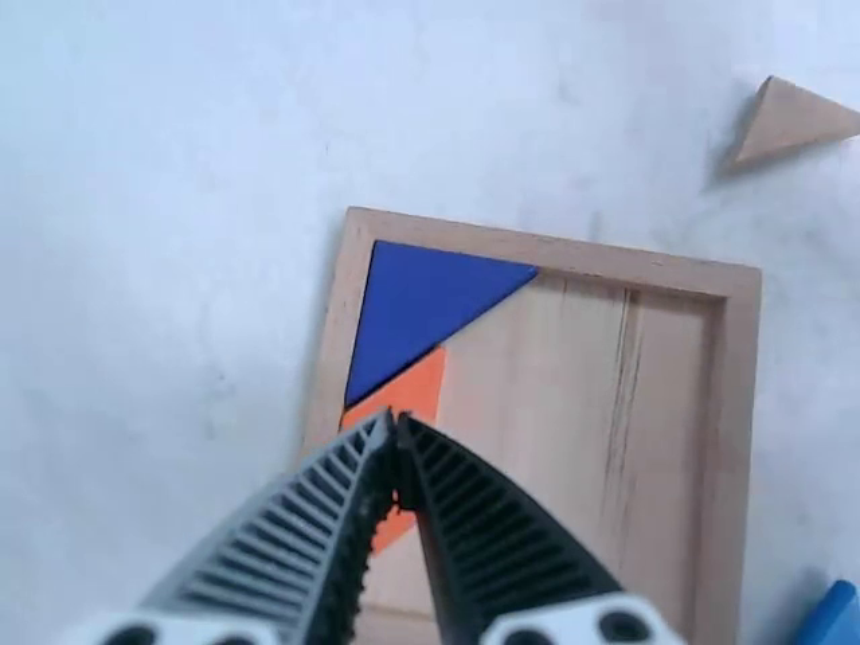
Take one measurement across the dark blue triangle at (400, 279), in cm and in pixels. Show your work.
True span ~ 3.6 cm
Edges: (375, 243), (443, 340)
Span in the image = sqrt((443 - 375)**2 + (340 - 243)**2) = 118 px
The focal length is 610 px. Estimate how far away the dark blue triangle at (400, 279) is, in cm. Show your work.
Distance = focal length * true span / span in the image = 610 * 3.6 / 118 = 18.6 cm
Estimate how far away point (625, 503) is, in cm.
16.8
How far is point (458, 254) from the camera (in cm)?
18.5
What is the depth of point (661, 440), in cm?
17.1
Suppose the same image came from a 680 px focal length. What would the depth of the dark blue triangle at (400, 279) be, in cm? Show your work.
Distance = focal length * true span / span in the image = 680 * 3.6 / 118 = 20.7 cm
